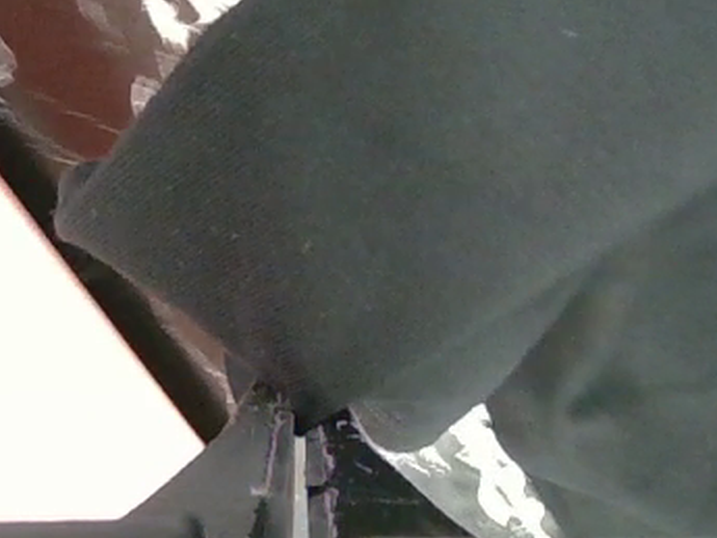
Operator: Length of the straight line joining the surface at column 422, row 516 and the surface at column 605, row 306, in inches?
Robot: 7.5 in or so.
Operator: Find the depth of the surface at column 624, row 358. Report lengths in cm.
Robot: Roughly 26.6 cm from the viewpoint.
